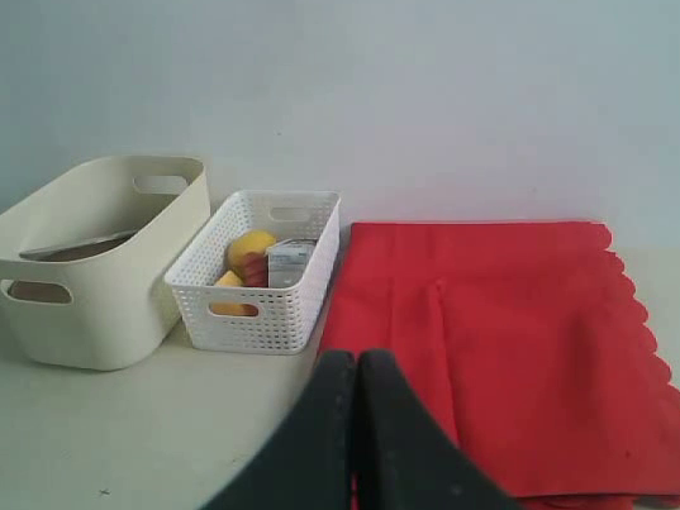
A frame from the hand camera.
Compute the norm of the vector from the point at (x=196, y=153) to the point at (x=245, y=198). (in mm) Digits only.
82
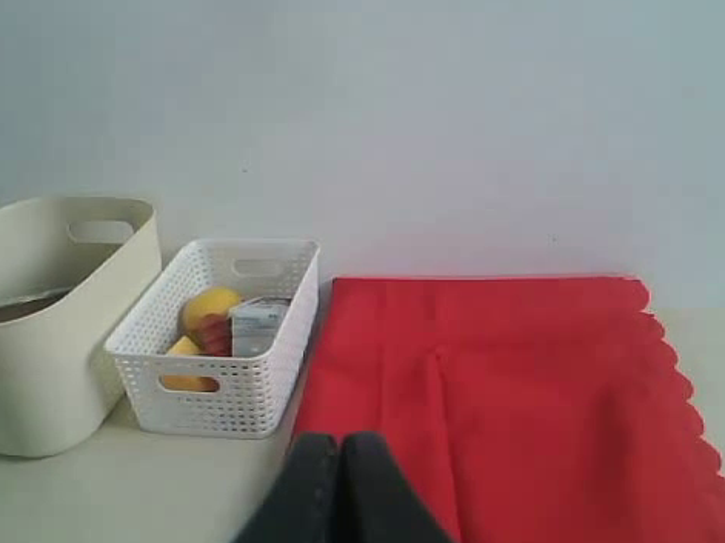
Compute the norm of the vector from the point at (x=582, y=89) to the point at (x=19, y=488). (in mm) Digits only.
582
